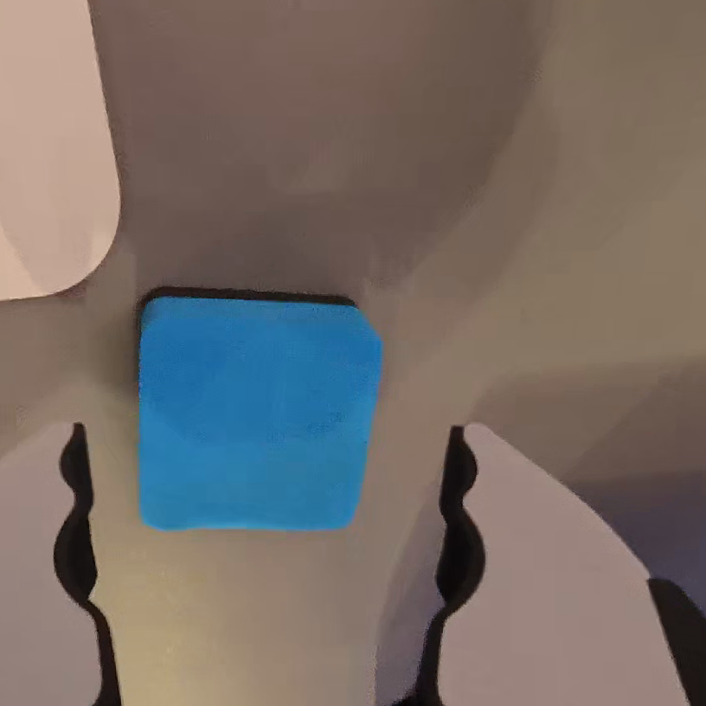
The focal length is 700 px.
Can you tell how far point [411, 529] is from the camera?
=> 0.192 m.
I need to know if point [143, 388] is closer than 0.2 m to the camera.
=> Yes.
